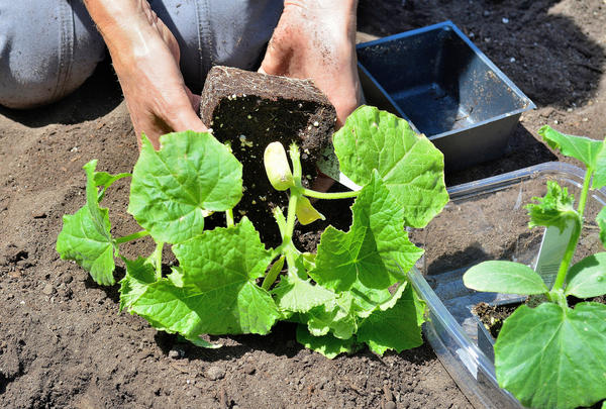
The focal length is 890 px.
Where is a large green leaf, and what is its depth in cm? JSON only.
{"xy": [213, 287], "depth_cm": 61.0}
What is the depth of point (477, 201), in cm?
76.4
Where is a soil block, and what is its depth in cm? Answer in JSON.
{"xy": [265, 124], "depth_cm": 67.0}
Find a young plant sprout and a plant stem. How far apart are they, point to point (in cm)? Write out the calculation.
Young plant sprout: pixel (254, 271), depth ≈ 60.9 cm
Plant stem: pixel (574, 234), depth ≈ 56.9 cm
Difference across the image ≈ 20.8 cm
Depth difference = 60.9 - 56.9 = 4.0 cm
Straight-line distance = √(difference across the image² + depth difference²) = √(20.8² + 4.0²) = 21.2 cm
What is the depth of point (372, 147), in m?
0.647
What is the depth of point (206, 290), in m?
0.610
